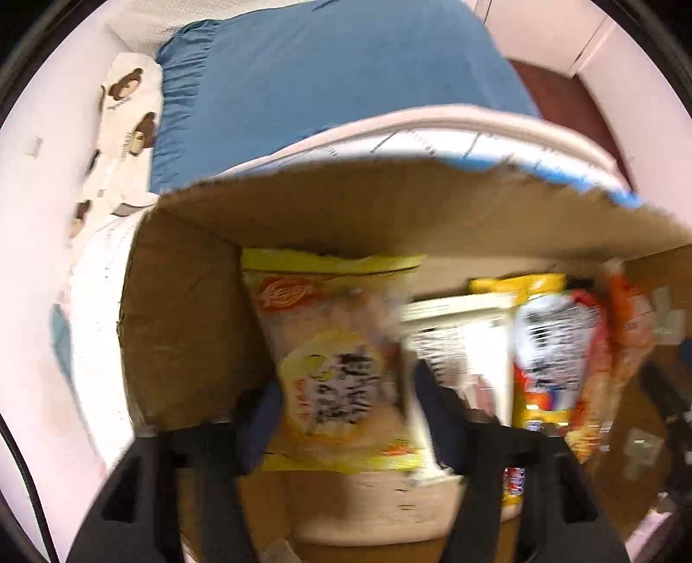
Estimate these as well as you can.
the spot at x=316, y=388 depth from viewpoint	9.9 cm
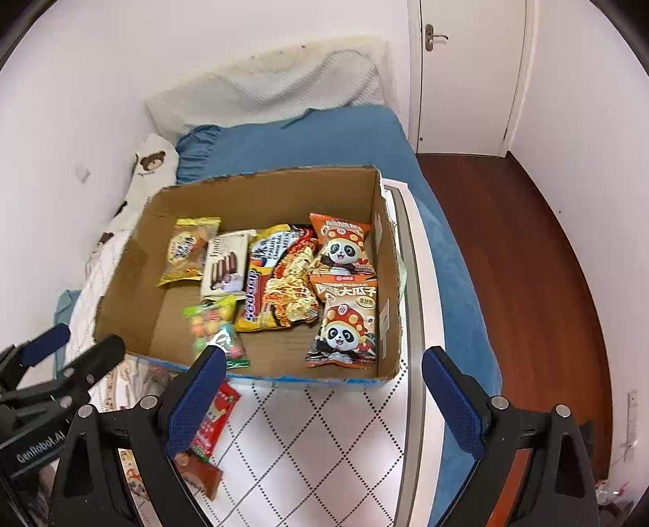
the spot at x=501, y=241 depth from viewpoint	117.8 cm
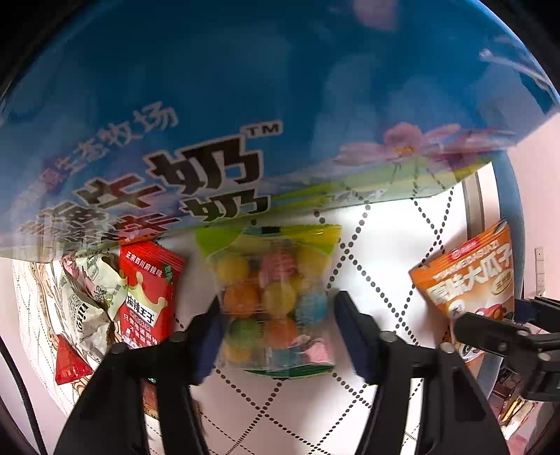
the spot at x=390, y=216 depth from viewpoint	14.4 cm
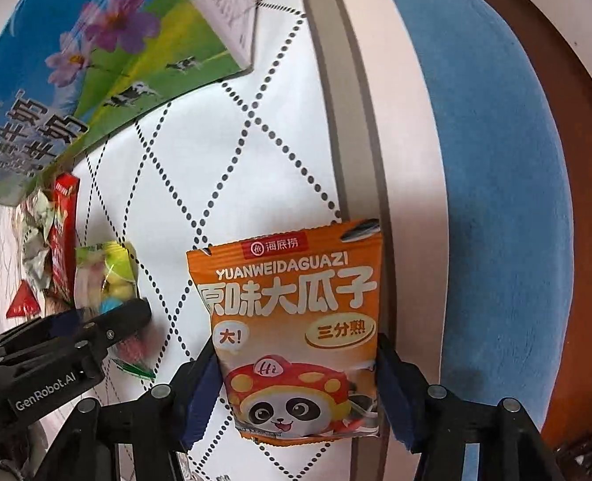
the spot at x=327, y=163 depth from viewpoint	11.3 cm
